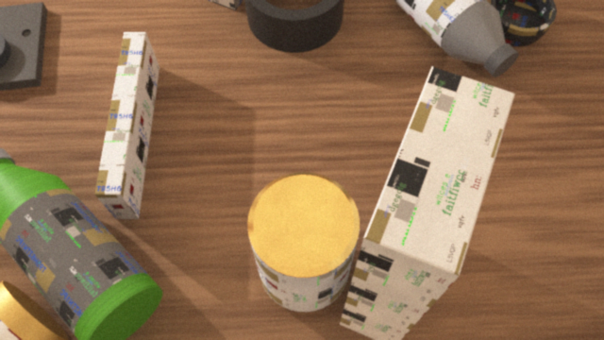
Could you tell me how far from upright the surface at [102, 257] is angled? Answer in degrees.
About 57°

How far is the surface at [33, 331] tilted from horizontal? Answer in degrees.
About 44°

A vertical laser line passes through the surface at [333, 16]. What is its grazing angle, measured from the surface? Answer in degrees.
About 0°

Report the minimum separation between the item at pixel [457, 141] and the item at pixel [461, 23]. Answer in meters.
About 0.158 m

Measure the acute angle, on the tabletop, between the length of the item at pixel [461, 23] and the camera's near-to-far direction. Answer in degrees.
About 33°

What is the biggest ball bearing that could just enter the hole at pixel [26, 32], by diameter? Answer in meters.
About 0.010 m

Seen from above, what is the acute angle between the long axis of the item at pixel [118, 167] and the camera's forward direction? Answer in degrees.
About 0°

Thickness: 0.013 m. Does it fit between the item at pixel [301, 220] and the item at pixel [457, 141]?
No

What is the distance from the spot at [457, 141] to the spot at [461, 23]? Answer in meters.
About 0.270 m

